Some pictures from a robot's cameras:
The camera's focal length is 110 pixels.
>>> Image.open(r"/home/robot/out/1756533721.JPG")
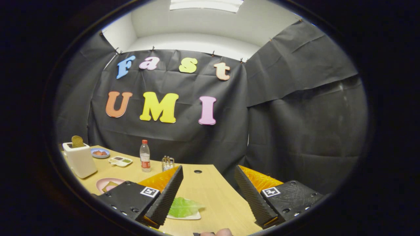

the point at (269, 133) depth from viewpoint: 76.4cm
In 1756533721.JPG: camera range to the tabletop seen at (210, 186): 41.0cm
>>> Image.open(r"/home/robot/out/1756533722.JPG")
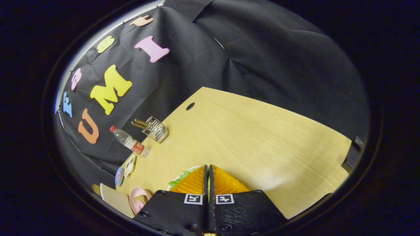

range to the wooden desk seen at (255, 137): 19.6cm
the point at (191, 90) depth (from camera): 76.0cm
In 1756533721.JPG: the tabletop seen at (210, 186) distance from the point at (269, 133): 63.6cm
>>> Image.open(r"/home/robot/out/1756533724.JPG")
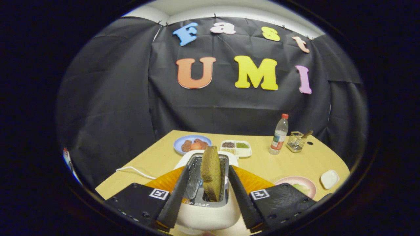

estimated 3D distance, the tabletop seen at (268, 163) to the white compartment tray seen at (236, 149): 18.8cm
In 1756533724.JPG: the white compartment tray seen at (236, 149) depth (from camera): 50.9cm
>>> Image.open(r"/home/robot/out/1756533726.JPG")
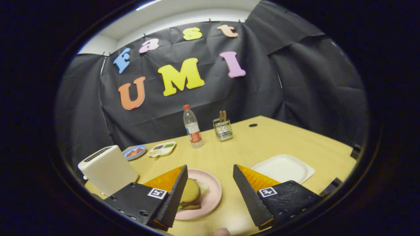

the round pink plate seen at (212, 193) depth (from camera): 18.2cm
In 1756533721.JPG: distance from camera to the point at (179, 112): 94.4cm
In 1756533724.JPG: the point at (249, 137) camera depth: 68.5cm
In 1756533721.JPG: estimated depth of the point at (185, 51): 103.2cm
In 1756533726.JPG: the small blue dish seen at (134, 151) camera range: 51.4cm
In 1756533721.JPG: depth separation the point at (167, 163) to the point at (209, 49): 63.8cm
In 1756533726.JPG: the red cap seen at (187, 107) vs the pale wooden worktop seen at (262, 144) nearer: the pale wooden worktop
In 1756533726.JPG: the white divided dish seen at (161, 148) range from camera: 52.8cm
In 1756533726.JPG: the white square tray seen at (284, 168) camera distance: 19.7cm
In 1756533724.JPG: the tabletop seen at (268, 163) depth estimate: 38.4cm
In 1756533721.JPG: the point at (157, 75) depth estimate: 90.7cm
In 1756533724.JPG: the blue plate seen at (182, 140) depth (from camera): 59.1cm
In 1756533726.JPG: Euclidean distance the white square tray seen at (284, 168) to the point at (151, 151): 62.3cm
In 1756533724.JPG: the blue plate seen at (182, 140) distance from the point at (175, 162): 20.4cm
